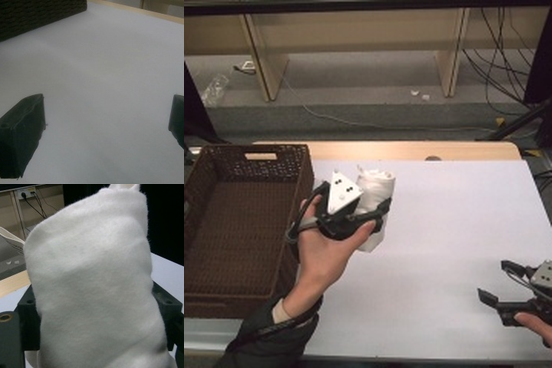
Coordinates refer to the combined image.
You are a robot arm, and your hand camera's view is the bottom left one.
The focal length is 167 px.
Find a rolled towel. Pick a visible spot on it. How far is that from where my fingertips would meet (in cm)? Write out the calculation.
Where the fingertips would meet: at (92, 287), depth ~ 11.4 cm
Rolled towel: at (92, 287), depth ~ 5.9 cm
Ahead = object depth - fingertip depth = 5.9 - 11.4 = -5.5 cm
Right of the fingertips ~ -0.5 cm
Down from the fingertips ~ -0.3 cm
Total distance = sqrt(ahead**2 + right**2 + down**2) = sqrt((-5.5)**2 + (-0.5)**2 + (-0.3)**2) = 5.5 cm
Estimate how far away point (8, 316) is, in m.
0.072
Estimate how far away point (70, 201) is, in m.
1.447
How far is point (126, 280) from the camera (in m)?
0.060
